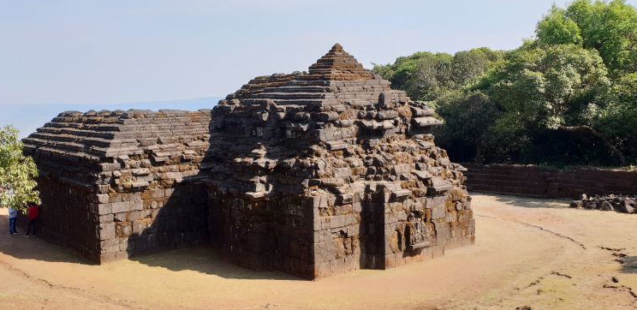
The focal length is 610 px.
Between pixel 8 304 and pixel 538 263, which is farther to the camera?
pixel 538 263

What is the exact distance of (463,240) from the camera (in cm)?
1657

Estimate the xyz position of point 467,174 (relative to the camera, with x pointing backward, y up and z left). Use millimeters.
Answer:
(-28242, -891, -6798)

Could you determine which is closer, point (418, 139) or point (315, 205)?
point (315, 205)

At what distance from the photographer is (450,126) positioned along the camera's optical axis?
30.9 metres

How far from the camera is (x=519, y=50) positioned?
34504 mm

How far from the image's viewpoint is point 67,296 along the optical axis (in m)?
12.4

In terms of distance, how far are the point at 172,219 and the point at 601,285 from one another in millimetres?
10489

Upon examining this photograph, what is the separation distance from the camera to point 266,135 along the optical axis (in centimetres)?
1575

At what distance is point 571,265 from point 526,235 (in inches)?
138

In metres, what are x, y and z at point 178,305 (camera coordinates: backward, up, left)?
(-11.83, -2.98, 2.77)

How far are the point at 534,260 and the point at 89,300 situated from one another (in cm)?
1049

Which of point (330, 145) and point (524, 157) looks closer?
point (330, 145)

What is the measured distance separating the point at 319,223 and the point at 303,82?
5.10 meters

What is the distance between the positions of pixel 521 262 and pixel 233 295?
23.7 ft

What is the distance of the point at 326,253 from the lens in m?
13.5

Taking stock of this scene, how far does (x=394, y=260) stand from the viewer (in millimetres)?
14447

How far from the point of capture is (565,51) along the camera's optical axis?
2679cm

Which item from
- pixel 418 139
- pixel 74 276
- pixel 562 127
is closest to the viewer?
pixel 74 276

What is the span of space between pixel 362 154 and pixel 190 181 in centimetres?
491

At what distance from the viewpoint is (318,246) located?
43.9 ft

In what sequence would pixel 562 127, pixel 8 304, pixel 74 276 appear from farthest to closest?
pixel 562 127 > pixel 74 276 > pixel 8 304

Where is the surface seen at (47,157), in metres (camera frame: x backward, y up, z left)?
(-17.70, -0.09, 8.07)
